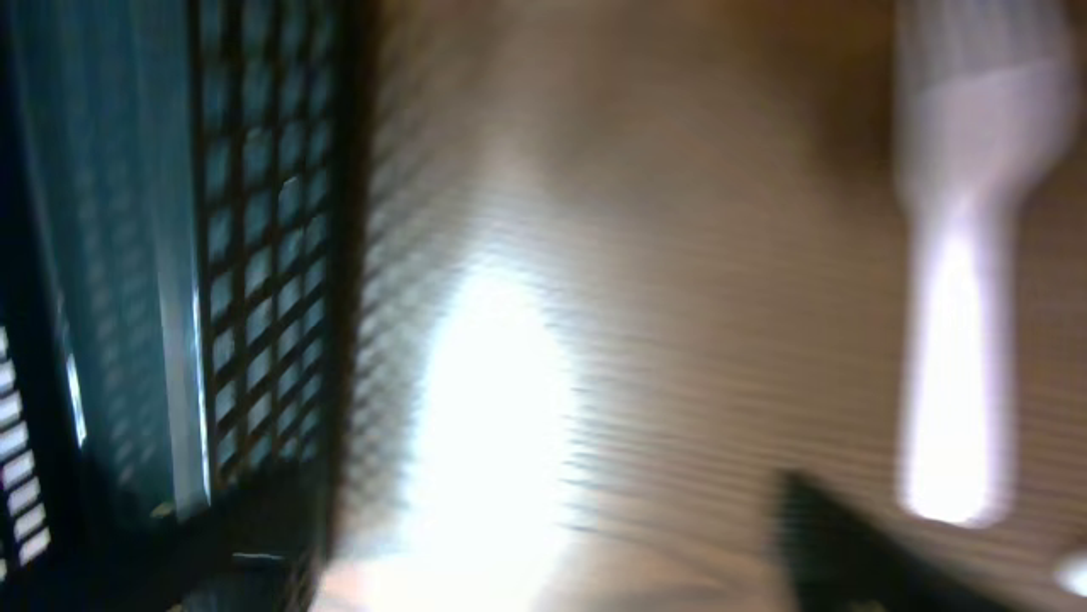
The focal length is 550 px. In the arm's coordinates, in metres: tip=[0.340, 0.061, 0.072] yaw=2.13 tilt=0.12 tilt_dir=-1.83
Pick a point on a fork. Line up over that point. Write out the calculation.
Fork: pixel (987, 109)
Spot straight below the gripper: (562, 322)
Offset right in the picture ≈ 0.109 m
Offset up in the picture ≈ 0.065 m
Picture right, in the arm's axes = (cos(yaw), sin(yaw)) = (cos(2.13), sin(2.13)) = (-0.531, 0.848)
Picture up, in the arm's axes = (-sin(yaw), cos(yaw)) = (-0.848, -0.531)
Move = offset right × picture right + offset up × picture up = 0.109 × (-0.531, 0.848) + 0.065 × (-0.848, -0.531) = (-0.113, 0.058) m
Goal = tip + move = (0.340, 0.061) + (-0.113, 0.058) = (0.227, 0.119) m
Length of the move = √((-0.113)² + 0.058²) = 0.127 m
Lined up before the move (within 0.02 m)? 0.127 ≥ 0.02, so no
